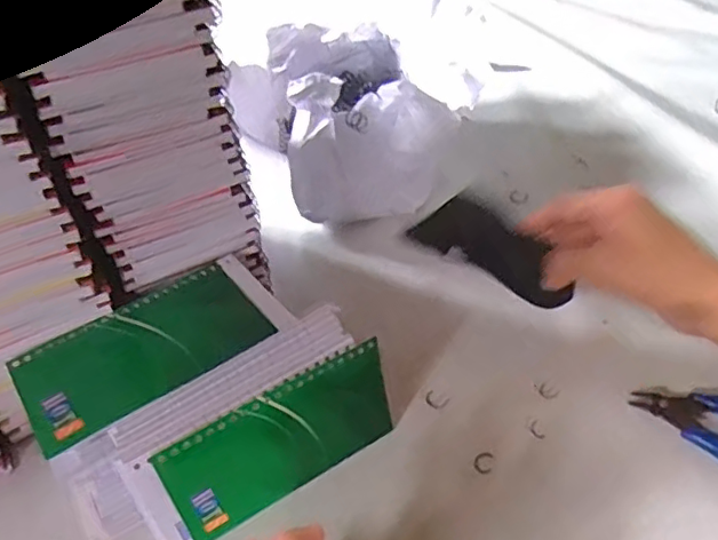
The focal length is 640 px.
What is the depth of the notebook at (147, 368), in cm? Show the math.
Edges: (25, 413), (260, 283)
Real size ≈ 15.2 cm
Apparent size = sqrt((260 - 25)^2 + (413 - 283)^2) = 269 px
Depth = focal length * real size / apparent size = 640 * 15.2 / 269 = 36.2 cm
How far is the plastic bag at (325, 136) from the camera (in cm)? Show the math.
Edges: (233, 111), (450, 113)
Real size ≈ 18.9 cm
Apparent size = sqrt((450 - 233)^2 + (113 - 111)^2) = 217 px
Depth = focal length * real size / apparent size = 640 * 18.9 / 217 = 55.7 cm
